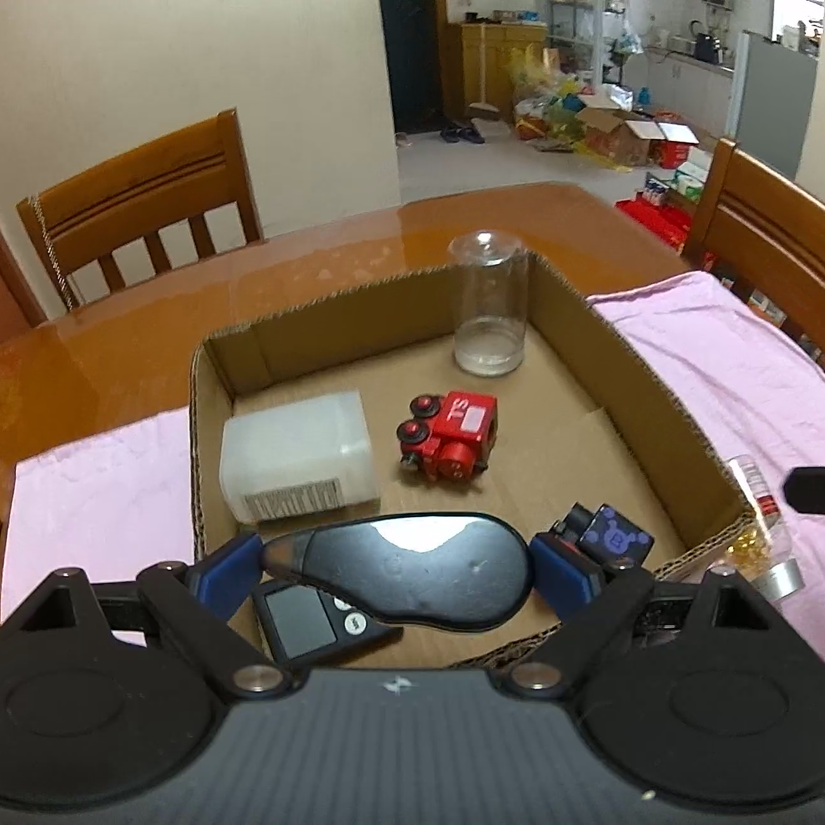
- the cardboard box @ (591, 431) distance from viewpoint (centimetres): 28.1
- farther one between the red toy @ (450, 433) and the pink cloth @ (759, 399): pink cloth
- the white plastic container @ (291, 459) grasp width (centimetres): 8.0
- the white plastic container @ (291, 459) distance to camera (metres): 0.238
